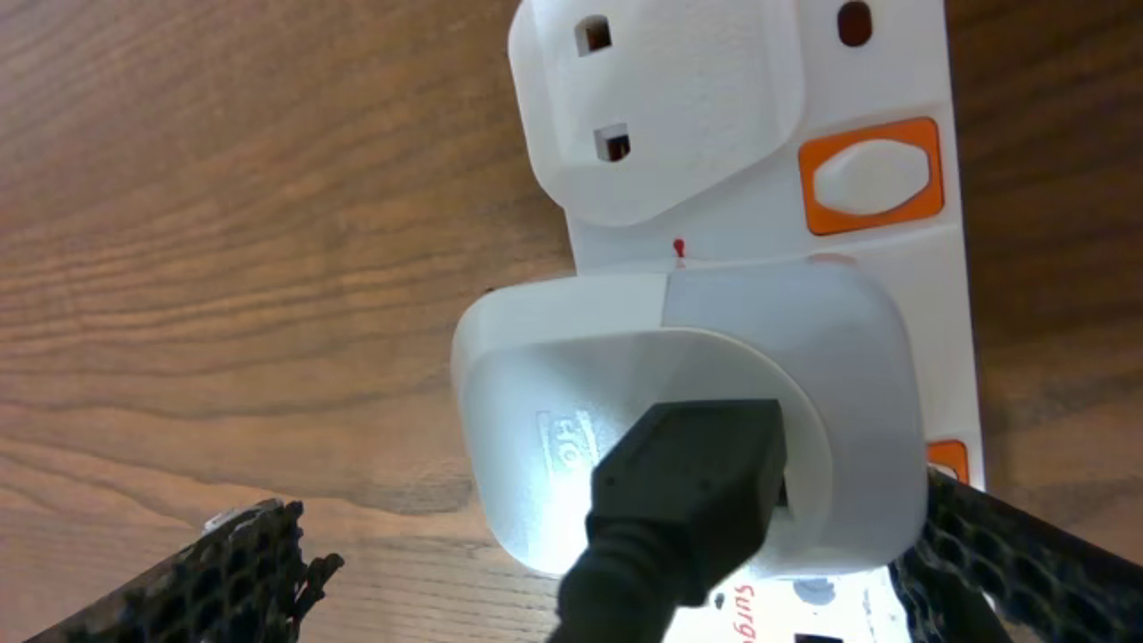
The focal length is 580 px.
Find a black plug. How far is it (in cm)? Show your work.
Position in the image: (688, 475)
Edges: (592, 500), (757, 549)
Span in the image = sqrt((757 - 592)^2 + (549 - 500)^2) = 172 px
Physical span: about 1.6 cm
Depth = focal length * physical span / span in the image = 580 * 1.6 / 172 = 5.4 cm
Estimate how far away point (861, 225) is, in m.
0.091
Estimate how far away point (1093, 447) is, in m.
0.108
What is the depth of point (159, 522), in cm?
23.9
